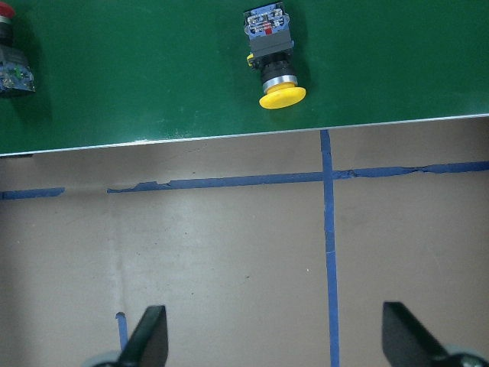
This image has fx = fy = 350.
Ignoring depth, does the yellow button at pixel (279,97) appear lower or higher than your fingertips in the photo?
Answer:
The yellow button at pixel (279,97) is higher in the photo.
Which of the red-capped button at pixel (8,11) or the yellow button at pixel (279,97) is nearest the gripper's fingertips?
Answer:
Closer one's the yellow button.
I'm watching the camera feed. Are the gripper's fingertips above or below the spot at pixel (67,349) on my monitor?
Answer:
The gripper's fingertips appear above the spot at pixel (67,349) in the picture.
